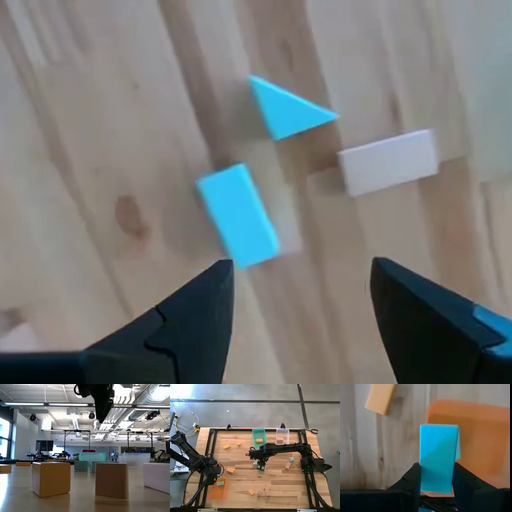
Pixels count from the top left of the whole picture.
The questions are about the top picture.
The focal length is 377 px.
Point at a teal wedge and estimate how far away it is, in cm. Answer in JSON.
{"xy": [288, 109], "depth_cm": 21.9}
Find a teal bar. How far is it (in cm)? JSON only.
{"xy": [238, 214], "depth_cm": 22.8}
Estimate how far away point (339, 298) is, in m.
0.278
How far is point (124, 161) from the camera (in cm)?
24.8
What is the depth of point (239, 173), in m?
0.222
